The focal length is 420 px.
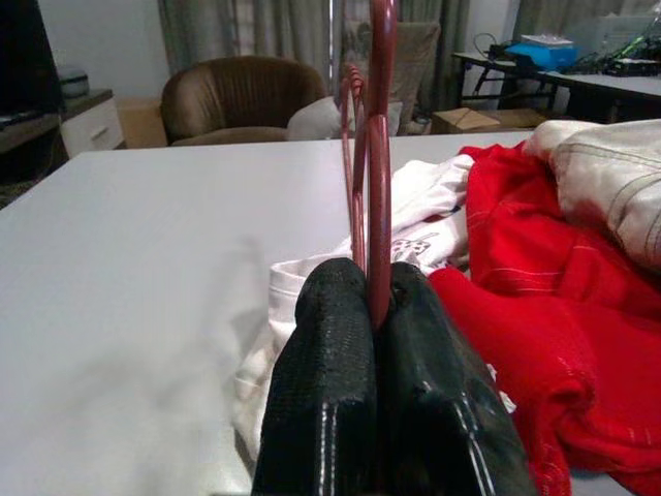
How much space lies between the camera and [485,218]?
343mm

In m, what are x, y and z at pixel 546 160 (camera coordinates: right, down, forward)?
(0.220, -0.097, 0.422)

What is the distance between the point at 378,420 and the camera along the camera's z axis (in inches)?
2.56

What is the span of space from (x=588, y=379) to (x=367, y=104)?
143mm

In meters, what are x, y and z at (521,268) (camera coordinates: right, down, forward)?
(0.130, 0.009, 0.286)

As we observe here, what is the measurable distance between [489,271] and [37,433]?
291 mm

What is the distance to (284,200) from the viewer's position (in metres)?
0.505

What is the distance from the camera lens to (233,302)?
1.076ft

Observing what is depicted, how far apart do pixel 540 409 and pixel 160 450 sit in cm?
18.3

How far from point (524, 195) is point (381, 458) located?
38.7cm

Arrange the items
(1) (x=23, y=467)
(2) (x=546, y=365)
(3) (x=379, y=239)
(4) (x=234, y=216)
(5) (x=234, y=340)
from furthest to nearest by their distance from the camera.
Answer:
(4) (x=234, y=216) → (5) (x=234, y=340) → (1) (x=23, y=467) → (2) (x=546, y=365) → (3) (x=379, y=239)

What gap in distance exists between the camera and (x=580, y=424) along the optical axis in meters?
0.189

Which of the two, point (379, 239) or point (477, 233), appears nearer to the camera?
point (379, 239)

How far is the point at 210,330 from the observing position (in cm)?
30.0

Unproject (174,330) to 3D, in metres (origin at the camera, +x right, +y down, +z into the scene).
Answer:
(-0.112, 0.053, 0.301)

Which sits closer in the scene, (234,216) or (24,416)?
(24,416)

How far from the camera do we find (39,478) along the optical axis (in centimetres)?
20.7

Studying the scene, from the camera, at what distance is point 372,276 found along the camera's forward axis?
0.241 feet

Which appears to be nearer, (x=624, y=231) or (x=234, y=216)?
(x=624, y=231)

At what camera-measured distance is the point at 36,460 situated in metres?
0.215

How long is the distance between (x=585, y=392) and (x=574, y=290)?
125mm

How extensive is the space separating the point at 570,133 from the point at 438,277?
0.280m

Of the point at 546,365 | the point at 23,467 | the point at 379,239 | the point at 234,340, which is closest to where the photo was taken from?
the point at 379,239
